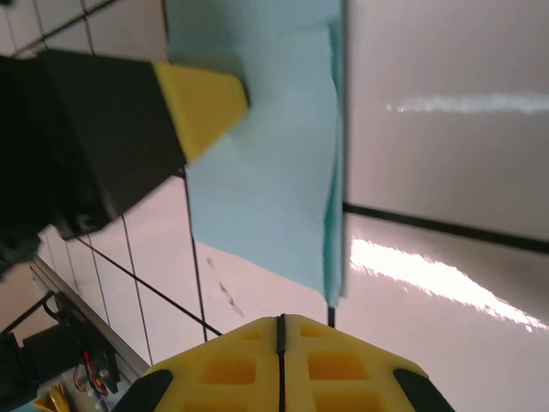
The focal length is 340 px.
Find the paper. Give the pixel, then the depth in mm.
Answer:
[266,172], 148 mm

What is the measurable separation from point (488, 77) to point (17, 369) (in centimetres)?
51.2

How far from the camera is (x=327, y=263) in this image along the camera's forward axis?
0.137 m

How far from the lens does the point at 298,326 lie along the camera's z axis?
8.1 centimetres

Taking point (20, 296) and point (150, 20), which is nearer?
point (150, 20)

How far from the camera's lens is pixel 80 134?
4.28 inches

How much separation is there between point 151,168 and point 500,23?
108mm

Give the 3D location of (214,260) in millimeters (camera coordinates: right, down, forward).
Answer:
(-34, 29, 195)

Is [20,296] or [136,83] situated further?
[20,296]

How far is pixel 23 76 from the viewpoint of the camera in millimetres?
107

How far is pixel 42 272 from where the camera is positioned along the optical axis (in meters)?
0.601

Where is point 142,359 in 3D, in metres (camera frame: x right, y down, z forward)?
(-0.131, 0.149, 0.336)

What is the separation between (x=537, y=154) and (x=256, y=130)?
0.099 m

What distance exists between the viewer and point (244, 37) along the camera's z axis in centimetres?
13.7

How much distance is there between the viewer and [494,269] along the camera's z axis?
0.313ft

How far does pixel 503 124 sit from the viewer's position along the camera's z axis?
85 mm

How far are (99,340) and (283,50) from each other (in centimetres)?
42.4

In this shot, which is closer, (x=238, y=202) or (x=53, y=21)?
(x=238, y=202)
